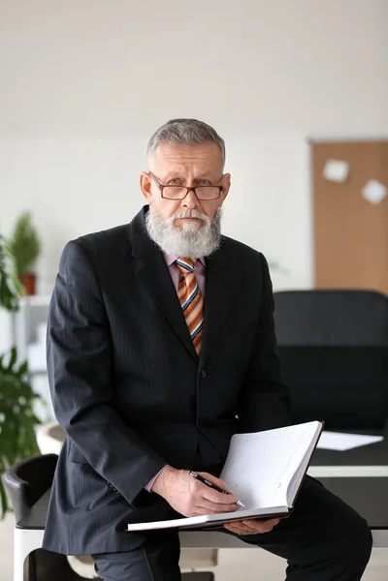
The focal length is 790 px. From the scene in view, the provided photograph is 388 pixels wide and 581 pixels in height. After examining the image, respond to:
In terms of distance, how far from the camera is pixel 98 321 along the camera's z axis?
1.67 m

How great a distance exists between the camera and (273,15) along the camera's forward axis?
515 centimetres

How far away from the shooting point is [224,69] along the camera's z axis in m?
5.17

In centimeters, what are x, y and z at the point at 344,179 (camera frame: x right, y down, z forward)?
(98, -72, 511)

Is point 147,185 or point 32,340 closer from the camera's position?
point 147,185

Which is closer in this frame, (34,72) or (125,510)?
(125,510)

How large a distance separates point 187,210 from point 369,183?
3.62m

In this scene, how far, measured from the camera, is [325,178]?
5113 mm

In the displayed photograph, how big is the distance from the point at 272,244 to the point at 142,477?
3.75m

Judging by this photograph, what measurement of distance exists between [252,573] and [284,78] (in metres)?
3.26

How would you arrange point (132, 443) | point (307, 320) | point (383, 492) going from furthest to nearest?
point (307, 320), point (383, 492), point (132, 443)

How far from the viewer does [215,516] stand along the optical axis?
53.9 inches

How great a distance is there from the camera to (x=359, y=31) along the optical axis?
16.9 feet

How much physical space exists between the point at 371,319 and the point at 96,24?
273cm

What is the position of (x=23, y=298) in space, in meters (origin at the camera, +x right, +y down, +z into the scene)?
(-1.08, 0.05, 5.00)

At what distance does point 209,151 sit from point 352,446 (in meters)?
0.97

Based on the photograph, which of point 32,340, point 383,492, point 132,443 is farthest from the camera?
point 32,340

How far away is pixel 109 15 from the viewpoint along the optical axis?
517cm

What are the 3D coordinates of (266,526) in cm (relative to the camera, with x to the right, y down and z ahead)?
(14, 46, 153)

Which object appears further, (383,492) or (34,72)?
(34,72)

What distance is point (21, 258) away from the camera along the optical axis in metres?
5.04

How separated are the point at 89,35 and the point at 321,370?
358cm

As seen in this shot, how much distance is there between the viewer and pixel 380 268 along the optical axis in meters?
5.17
